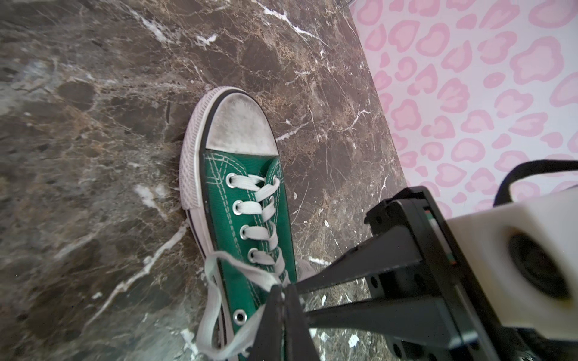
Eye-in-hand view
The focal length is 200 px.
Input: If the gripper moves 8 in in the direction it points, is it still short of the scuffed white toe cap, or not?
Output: no
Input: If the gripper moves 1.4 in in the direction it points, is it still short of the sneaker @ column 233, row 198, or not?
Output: yes
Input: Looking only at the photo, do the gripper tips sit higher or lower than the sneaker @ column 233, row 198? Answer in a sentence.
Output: In the photo, the gripper tips appear lower than the sneaker @ column 233, row 198.
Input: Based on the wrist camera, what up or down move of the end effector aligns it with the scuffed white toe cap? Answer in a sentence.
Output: Jog 2.0 in up.
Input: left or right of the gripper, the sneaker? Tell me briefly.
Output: Hmm, left.
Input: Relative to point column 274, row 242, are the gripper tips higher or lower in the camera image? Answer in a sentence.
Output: In the camera image, the gripper tips appear lower than point column 274, row 242.
